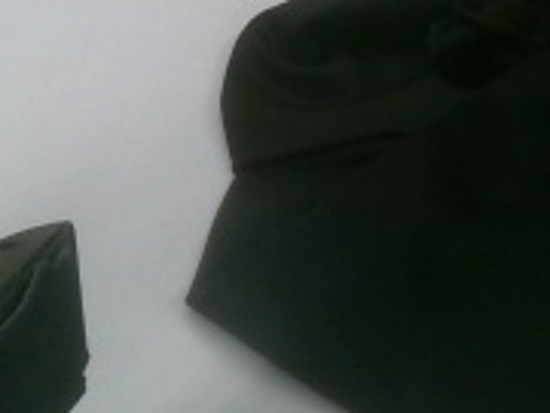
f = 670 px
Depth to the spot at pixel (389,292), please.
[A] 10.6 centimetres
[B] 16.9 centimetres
[B] 16.9 centimetres
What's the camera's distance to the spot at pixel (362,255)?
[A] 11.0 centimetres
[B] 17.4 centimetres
[B] 17.4 centimetres
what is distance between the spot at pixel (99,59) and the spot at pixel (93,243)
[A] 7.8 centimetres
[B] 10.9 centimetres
[A] 7.8 centimetres
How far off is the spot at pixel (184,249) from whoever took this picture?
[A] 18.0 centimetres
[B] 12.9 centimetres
[A] 18.0 centimetres
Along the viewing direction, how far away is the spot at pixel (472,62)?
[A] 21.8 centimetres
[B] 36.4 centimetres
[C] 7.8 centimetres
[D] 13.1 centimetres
[A] 21.8 centimetres
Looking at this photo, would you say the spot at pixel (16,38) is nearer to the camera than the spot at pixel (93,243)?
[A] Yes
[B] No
[B] No
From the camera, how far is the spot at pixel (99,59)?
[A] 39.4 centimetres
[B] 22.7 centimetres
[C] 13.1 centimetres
[B] 22.7 centimetres
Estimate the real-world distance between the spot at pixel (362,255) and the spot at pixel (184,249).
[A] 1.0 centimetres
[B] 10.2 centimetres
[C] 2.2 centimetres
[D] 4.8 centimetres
[D] 4.8 centimetres
